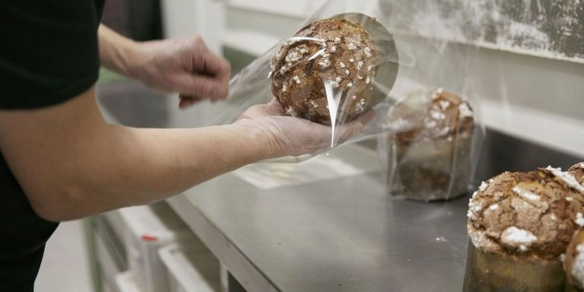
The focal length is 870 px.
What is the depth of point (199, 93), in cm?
122.4
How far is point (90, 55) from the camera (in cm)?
87.6
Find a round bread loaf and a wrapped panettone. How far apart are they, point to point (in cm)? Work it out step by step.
Round bread loaf: at (326, 71), depth ≈ 107.1 cm
Wrapped panettone: at (431, 147), depth ≈ 129.3 cm
Gap in the image plane ≈ 18.9 cm
Depth gap = 129.3 - 107.1 = 22.2 cm
Total distance = √(gap in the image plane² + depth gap²) = √(18.9² + 22.2²) = 29.2 cm
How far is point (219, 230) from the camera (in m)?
1.21
